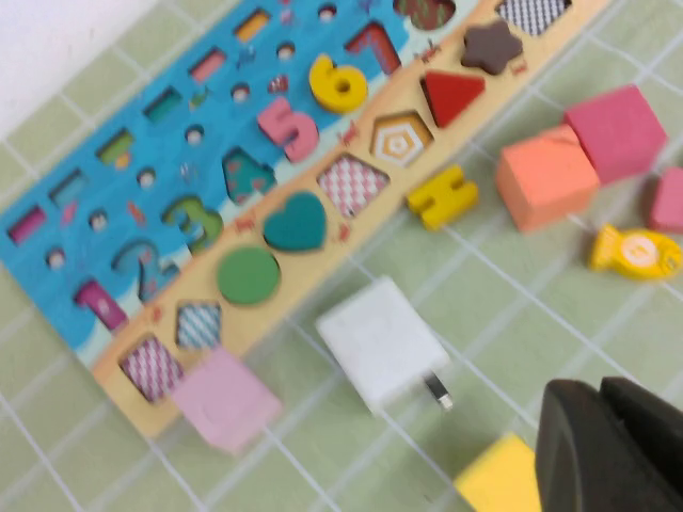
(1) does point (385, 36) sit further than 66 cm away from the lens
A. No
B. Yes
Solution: A. No
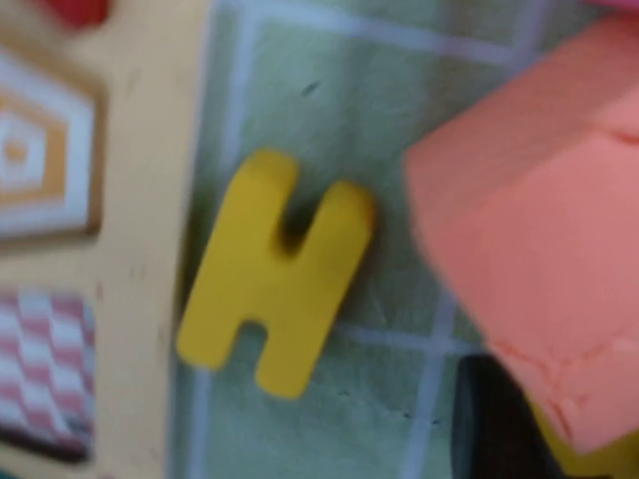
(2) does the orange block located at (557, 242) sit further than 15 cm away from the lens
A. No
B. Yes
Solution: A. No
